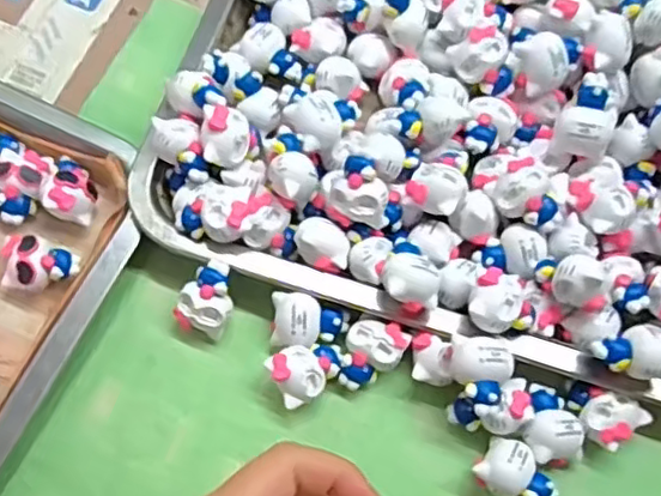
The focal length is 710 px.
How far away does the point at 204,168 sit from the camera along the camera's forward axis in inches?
13.21

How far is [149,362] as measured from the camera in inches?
12.76

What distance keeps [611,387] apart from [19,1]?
37.0 cm

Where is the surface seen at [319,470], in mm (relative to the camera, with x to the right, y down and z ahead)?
(-4, 73, 226)

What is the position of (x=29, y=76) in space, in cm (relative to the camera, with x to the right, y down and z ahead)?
(-16.3, -9.0, 39.6)

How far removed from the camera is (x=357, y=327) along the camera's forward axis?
31.9 cm

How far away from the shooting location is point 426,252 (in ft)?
1.061

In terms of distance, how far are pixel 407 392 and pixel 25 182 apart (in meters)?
0.204

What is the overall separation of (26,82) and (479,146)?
0.787 ft

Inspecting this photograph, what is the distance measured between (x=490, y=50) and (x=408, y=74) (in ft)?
0.128

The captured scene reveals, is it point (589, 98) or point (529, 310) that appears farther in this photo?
point (589, 98)

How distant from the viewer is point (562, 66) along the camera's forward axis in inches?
14.03

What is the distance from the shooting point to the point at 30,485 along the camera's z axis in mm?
295

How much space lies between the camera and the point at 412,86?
14.27 inches

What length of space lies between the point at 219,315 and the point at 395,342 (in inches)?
3.12

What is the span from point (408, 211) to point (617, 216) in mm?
90

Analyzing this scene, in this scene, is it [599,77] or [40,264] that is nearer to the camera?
[40,264]

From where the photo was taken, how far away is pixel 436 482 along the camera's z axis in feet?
0.991

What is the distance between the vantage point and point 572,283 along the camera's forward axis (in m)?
0.306

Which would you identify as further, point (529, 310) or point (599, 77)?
point (599, 77)

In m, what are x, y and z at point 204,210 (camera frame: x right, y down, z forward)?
(-0.057, -0.015, 0.320)
